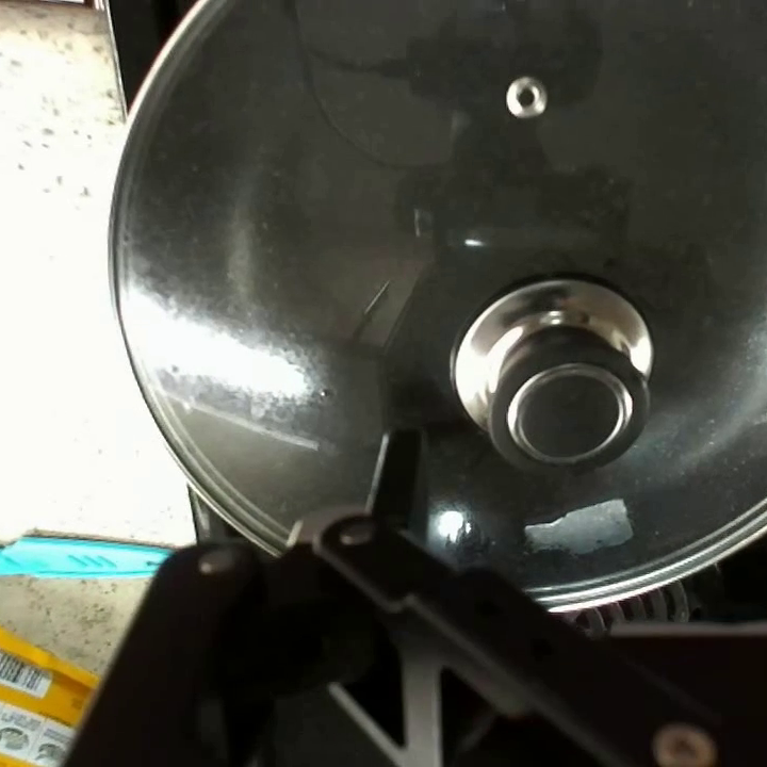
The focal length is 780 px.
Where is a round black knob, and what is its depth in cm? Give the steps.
Location: (569, 401)
Endpoints: (494, 395), (648, 401)
Size in the image = √((648 − 494)² + (401 − 395)²) = 154 px
Real size ≈ 4.2 cm
Distance from the camera = focal length × real size / size in the image = 780 × 4.2 / 154 = 21.3 cm
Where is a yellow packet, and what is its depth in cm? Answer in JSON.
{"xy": [1, 717], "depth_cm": 45.2}
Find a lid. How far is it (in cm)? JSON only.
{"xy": [488, 273], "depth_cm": 23.1}
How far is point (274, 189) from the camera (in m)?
0.220
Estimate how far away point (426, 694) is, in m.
0.097
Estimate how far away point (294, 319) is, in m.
0.241
